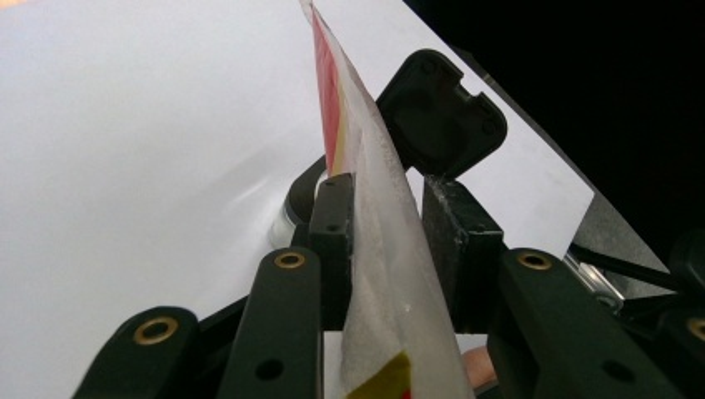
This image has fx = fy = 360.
Q1. Estimate the camera's range to the spot at pixel (474, 233). Use cm.
A1. Around 7.8 centimeters.

Q2. Taking the spot at pixel (276, 68) as the closer one, how much farther is the spot at pixel (677, 200)? Use cm.
A2. 73.7 centimeters.

Q3. Please estimate how far the spot at pixel (677, 200) lies from the spot at pixel (225, 175). Use cm.
A3. It comes to 134.9 centimeters.

